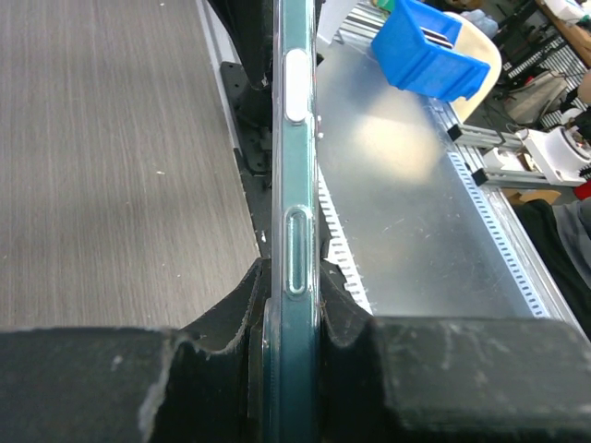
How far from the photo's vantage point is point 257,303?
9.6 cm

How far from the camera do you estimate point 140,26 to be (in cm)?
50.4

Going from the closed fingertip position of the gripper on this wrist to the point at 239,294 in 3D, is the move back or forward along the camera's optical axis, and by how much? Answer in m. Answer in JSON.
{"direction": "back", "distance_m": 0.047}

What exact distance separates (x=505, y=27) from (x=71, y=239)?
3.92 m

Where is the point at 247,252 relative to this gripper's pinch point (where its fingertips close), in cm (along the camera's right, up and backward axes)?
(-5.1, -1.4, -25.7)

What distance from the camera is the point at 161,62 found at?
48.7 cm

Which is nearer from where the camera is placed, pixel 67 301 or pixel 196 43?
pixel 67 301

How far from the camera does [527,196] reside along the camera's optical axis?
39.74 inches

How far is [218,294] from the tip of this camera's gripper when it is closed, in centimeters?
23.8

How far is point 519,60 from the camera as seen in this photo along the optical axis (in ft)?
10.79

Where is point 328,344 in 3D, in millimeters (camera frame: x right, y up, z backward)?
(6, -21, -64)

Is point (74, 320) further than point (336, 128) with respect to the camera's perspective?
No

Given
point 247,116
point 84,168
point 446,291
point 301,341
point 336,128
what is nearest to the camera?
point 301,341

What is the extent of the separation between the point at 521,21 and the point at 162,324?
3.86 m

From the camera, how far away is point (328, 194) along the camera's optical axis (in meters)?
0.51

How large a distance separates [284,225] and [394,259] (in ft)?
1.47

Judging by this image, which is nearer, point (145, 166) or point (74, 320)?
point (74, 320)

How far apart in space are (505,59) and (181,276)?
13.103ft

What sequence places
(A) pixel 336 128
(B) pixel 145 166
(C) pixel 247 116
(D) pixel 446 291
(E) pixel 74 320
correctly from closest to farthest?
(E) pixel 74 320 < (B) pixel 145 166 < (C) pixel 247 116 < (D) pixel 446 291 < (A) pixel 336 128

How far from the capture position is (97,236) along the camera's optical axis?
1.115ft

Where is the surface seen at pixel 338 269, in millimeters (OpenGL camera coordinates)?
(52, -58, -452)

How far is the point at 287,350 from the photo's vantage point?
7.6 cm

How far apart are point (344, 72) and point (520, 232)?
465 mm

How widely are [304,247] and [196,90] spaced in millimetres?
471

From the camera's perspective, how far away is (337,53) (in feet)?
2.36

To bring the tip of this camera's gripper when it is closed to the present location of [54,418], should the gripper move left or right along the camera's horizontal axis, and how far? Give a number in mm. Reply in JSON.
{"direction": "left", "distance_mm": 16}

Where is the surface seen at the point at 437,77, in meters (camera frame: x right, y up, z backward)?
(0.292, 0.303, -0.746)
